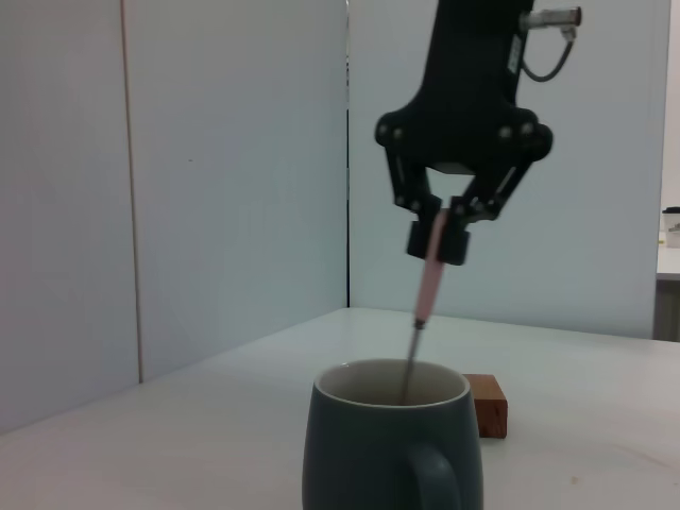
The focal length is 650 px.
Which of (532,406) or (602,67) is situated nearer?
(532,406)

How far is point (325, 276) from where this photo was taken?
0.895 m

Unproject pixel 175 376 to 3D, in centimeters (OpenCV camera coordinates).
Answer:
(-15.5, 11.7, 63.9)

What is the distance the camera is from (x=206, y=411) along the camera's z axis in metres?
0.545

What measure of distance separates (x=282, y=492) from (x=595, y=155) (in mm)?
562

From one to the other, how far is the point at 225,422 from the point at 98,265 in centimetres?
17.9

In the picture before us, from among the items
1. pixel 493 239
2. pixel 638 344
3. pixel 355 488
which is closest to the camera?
pixel 355 488

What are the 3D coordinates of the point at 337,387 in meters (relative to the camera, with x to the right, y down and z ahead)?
(0.002, 0.070, 0.350)

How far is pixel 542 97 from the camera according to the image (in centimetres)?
78.3

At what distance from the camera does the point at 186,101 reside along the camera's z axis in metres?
0.643

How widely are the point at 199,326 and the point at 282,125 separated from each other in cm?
26.4

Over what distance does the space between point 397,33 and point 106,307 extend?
52.8 centimetres

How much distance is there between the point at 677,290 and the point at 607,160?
32.31 inches

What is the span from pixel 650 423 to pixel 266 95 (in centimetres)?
51.4

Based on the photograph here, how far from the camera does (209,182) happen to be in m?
0.679

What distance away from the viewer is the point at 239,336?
2.434ft

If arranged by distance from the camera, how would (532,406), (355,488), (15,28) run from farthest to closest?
(532,406) → (15,28) → (355,488)

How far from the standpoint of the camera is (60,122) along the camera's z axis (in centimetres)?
52.5

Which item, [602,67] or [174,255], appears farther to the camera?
[602,67]

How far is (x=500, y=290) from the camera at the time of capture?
33.12 inches

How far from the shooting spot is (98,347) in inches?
22.62

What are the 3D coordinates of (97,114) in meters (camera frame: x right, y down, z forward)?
(-0.200, -0.122, 0.554)

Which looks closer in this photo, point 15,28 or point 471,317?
point 15,28
